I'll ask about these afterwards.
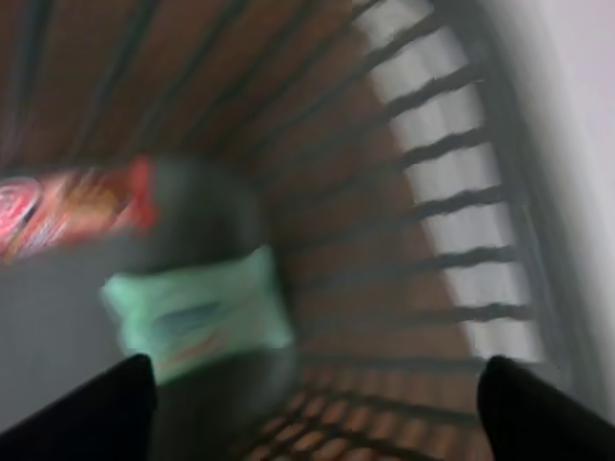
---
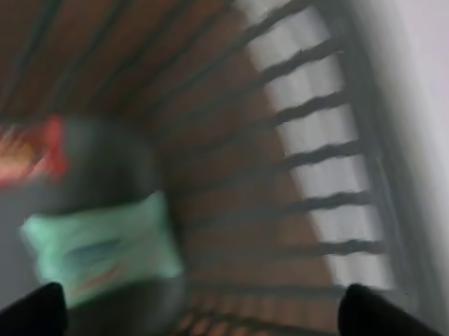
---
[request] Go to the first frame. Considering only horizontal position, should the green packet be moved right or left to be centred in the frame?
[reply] Right.
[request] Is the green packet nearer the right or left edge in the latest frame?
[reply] Left.
